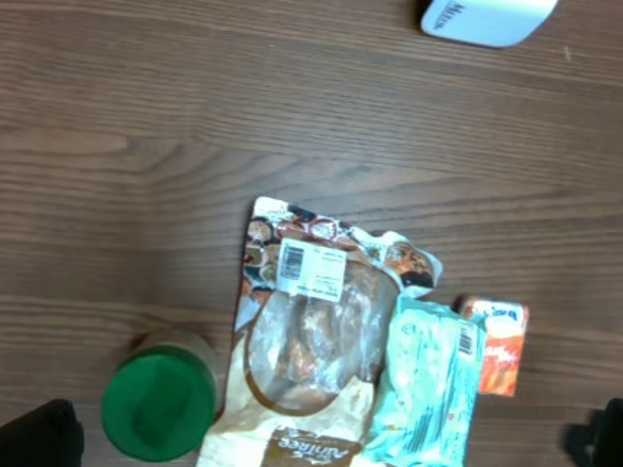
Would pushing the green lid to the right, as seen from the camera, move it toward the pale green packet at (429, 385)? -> yes
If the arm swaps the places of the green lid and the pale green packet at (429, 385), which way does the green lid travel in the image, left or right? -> right
